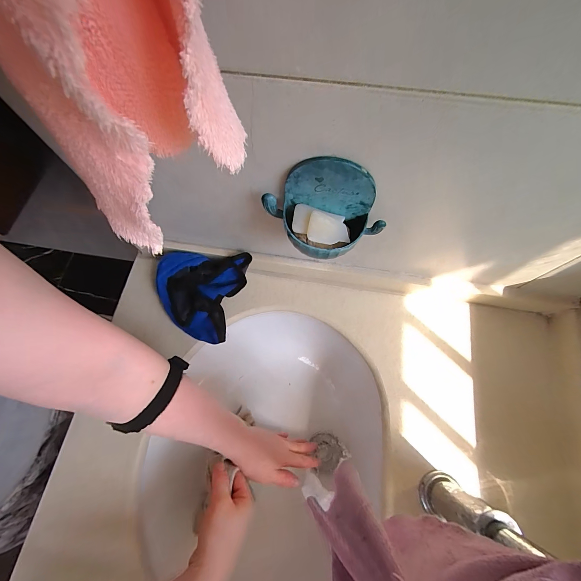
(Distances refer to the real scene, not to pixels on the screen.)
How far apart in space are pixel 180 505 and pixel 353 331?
1.131 feet

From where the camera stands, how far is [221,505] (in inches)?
13.70

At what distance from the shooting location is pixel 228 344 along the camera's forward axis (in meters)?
0.556

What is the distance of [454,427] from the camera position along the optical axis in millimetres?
402

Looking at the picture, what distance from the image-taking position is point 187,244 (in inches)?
18.66

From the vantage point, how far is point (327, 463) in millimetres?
542

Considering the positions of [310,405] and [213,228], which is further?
[310,405]

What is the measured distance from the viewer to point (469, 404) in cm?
41.1

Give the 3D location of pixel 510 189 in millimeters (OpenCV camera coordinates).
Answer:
(191, -88, 251)

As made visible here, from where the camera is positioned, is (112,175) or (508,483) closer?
(112,175)

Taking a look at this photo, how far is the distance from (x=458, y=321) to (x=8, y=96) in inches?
23.25

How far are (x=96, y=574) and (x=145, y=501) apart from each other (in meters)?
0.082

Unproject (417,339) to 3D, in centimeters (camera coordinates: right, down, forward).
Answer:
(19.6, 7.6, 44.6)

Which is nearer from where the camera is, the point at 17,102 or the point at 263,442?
the point at 17,102

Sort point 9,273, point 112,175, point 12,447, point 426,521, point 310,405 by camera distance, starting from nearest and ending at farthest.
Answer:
point 112,175
point 9,273
point 426,521
point 12,447
point 310,405

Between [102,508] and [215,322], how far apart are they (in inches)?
11.24

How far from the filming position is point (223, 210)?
37.9cm

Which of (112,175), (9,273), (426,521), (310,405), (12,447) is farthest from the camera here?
(310,405)

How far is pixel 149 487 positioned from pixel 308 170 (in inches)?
18.16

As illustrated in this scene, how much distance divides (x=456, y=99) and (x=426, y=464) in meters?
0.418

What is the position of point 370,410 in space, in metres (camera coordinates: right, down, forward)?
(0.152, 0.230, 0.552)

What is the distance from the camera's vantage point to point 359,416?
55.8 cm

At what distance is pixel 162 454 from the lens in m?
0.421
